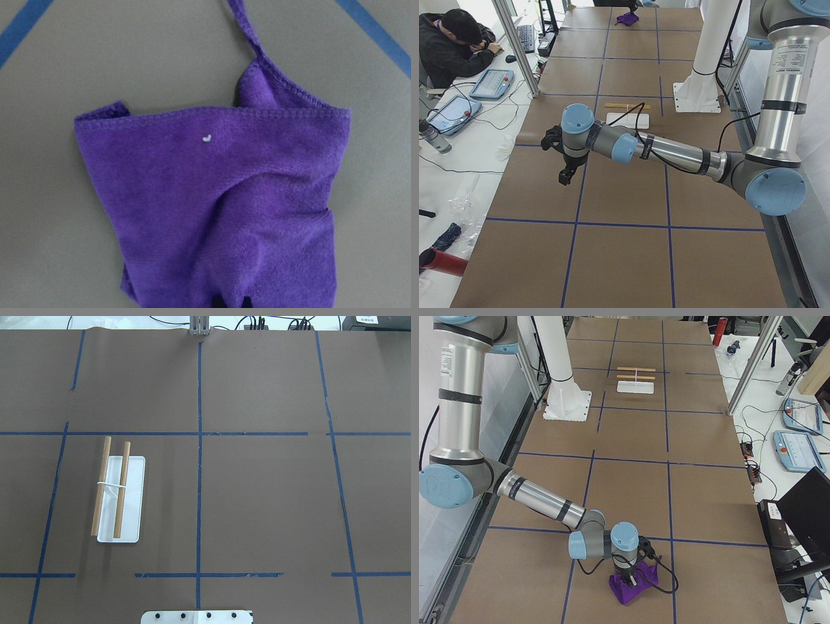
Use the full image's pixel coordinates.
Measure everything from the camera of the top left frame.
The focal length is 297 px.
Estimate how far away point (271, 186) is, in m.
0.167
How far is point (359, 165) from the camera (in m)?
0.204
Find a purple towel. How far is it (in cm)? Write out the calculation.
Position in the image: (212, 212)
Opposite edges: (81, 154), (343, 154)
Apparent size = 343 - 81 = 262 px
True size ~ 14.7 cm
Depth = focal length * true size / apparent size = 297 * 14.7 / 262 = 16.7 cm
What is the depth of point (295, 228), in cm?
17.1
